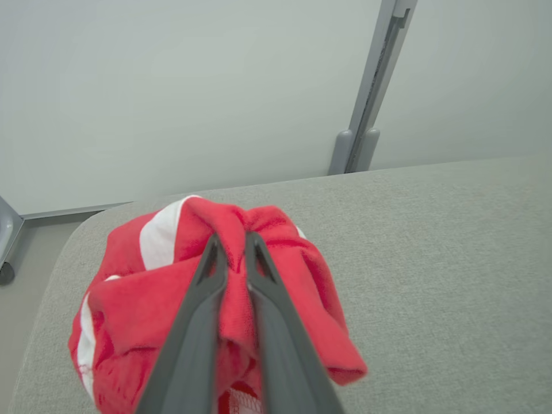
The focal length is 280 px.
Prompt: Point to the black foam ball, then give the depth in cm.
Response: not in the image

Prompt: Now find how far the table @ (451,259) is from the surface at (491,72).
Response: 59.0 cm

